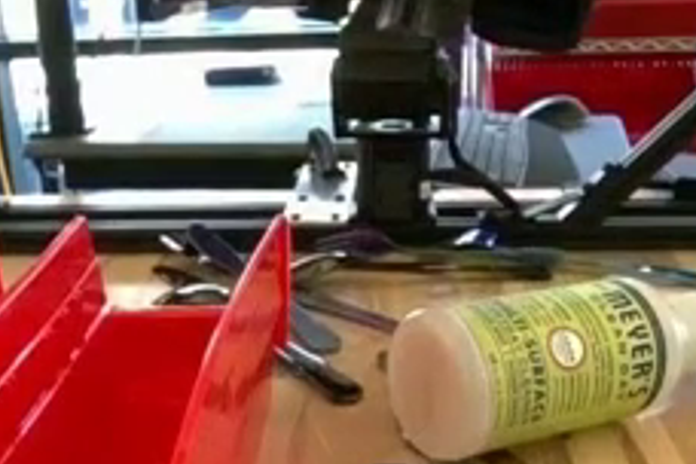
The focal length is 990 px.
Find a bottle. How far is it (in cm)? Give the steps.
Pixel: (529, 367)
Opposite edges: (606, 278), (634, 412)
Span in the image = sqrt((634 - 606)**2 + (412 - 278)**2) = 137 px
Real span ~ 6.6 cm
Distance = focal length * real span / span in the image = 990 * 6.6 / 137 = 47.7 cm
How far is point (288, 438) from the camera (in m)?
0.495
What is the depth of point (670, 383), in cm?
47.9
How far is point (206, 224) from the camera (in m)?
0.782
